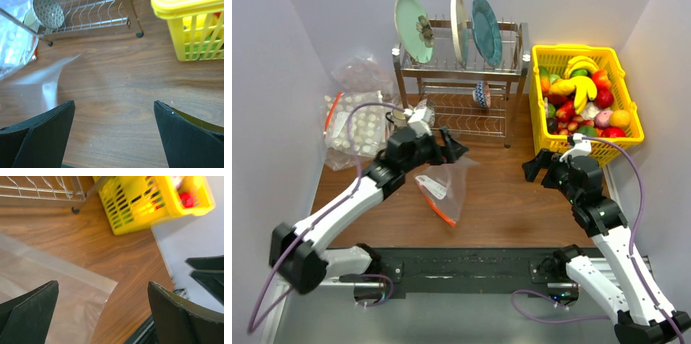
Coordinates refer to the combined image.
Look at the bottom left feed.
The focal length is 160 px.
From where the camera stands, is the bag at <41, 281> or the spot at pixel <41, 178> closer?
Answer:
bag at <41, 281>
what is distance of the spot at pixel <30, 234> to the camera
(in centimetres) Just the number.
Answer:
35.7
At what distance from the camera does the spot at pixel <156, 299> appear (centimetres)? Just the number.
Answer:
12.0
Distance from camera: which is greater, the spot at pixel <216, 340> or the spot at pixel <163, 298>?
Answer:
spot at pixel <163, 298>
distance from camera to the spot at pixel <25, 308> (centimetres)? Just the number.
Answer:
8.7
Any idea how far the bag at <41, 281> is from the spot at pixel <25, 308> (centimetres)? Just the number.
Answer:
28.3
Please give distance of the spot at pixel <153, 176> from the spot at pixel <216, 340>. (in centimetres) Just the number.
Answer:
38.2
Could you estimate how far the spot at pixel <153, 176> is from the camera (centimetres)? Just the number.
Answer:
36.0
